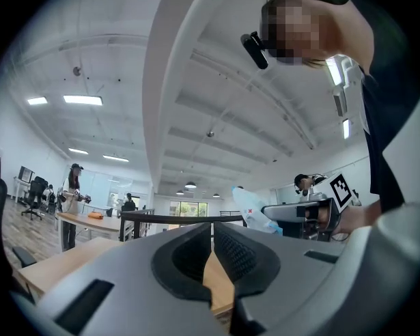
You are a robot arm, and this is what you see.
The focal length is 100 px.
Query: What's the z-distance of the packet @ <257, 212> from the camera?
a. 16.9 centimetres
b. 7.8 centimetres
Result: a
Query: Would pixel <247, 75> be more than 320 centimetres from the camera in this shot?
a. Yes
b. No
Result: b
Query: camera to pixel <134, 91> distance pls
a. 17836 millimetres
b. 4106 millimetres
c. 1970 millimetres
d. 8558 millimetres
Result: c
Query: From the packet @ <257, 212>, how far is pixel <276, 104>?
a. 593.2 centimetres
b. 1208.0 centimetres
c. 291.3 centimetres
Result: c
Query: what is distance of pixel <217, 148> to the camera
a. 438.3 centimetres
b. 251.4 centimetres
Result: a
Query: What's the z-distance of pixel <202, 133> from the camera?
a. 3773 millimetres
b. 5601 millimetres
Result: a
